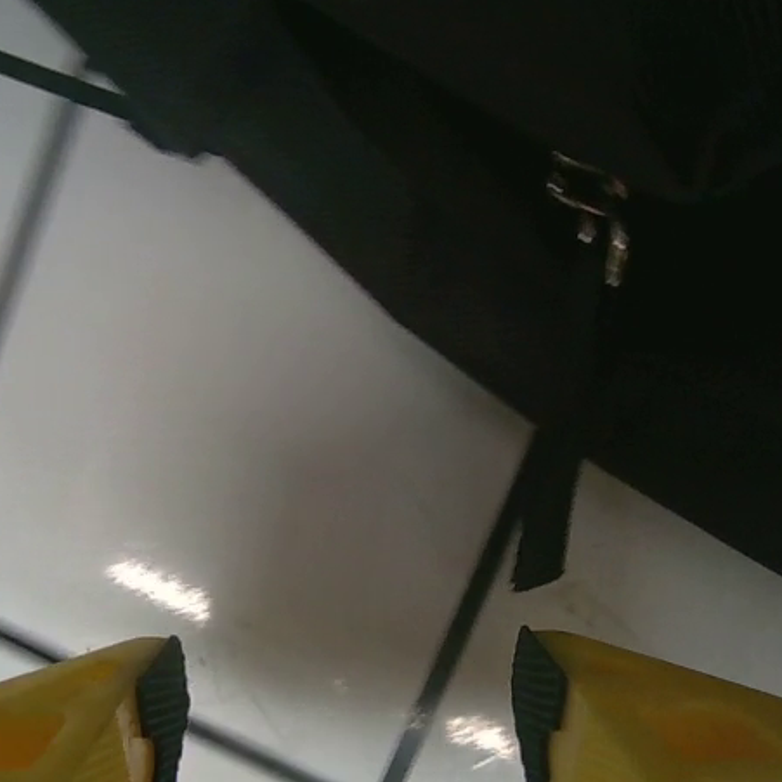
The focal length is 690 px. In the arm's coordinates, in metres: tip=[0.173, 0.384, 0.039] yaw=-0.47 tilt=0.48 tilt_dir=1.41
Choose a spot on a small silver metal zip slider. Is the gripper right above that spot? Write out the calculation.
Small silver metal zip slider: pixel (579, 184)
Where the gripper would land: (372, 612)
Error right in the picture ≈ 0.034 m
Error up in the picture ≈ 0.070 m
Picture right, in the arm's axes = (cos(yaw), sin(yaw)) = (cos(-0.47), sin(-0.47)) = (0.892, -0.453)
Picture up, in the arm's axes = (-sin(yaw), cos(yaw)) = (0.453, 0.892)
Move = error right × picture right + error up × picture up = 0.034 × (0.892, -0.453) + 0.070 × (0.453, 0.892) = (0.062, 0.047) m
Target = tip + move = (0.173, 0.384) + (0.062, 0.047) = (0.235, 0.431) m
Distance to move = √(0.062² + 0.047²) = 0.078 m
Lined up (within 0.02 m)? 0.078 ≥ 0.02, so no
